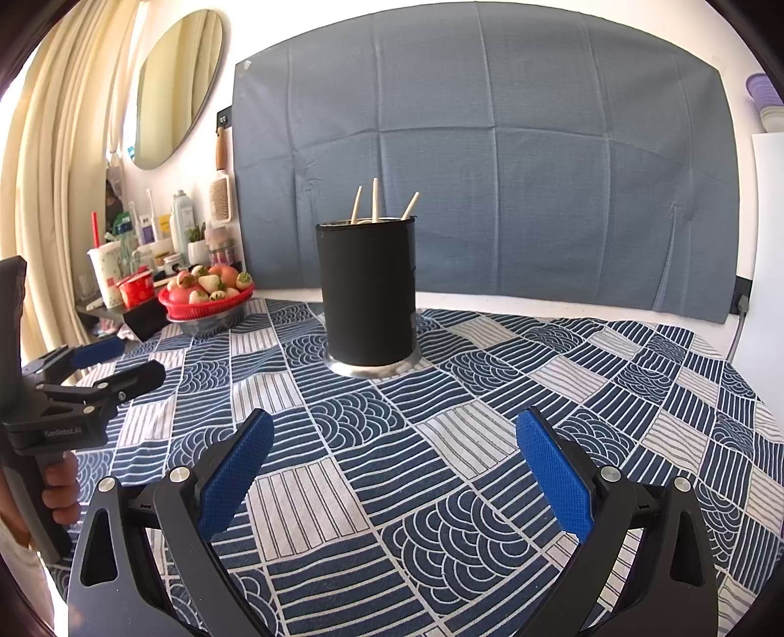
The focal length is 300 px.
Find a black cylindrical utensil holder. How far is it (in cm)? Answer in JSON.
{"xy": [367, 291], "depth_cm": 29.4}
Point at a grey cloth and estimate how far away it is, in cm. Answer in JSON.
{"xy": [490, 171], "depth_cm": 44.3}
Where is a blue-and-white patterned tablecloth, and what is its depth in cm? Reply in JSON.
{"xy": [441, 441], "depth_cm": 23.1}
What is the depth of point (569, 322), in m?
0.416
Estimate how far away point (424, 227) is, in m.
0.520
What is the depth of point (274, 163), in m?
0.555
